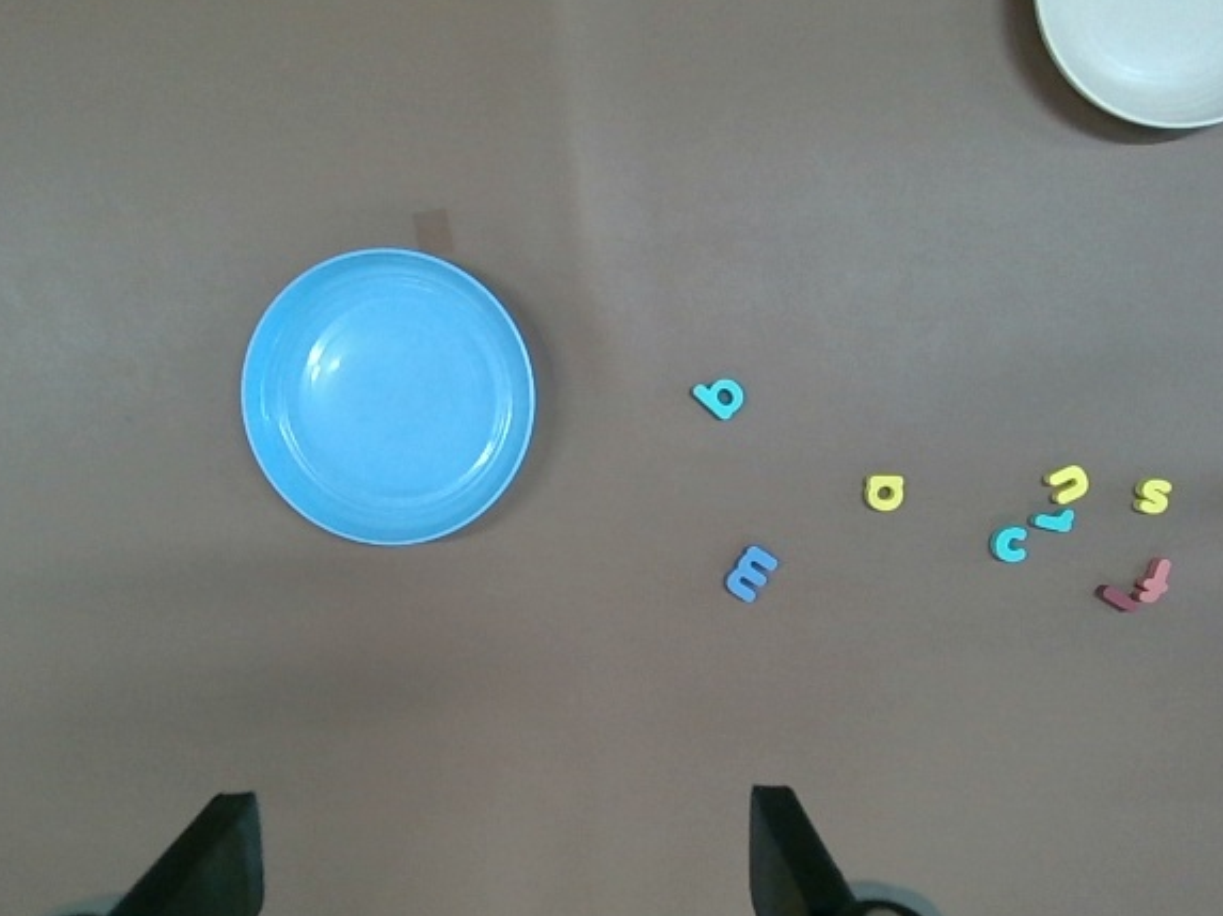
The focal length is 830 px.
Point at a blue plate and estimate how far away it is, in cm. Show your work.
Location: (387, 374)
Opposite edges: (388, 250), (388, 543)
Span in pixels = 543 - 250 = 293 px
Actual span ≈ 19.7 cm
Depth = focal length * actual span / span in pixels = 830 * 19.7 / 293 = 55.8 cm
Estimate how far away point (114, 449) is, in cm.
58.6
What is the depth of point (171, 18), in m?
0.547
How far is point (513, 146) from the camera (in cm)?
55.5
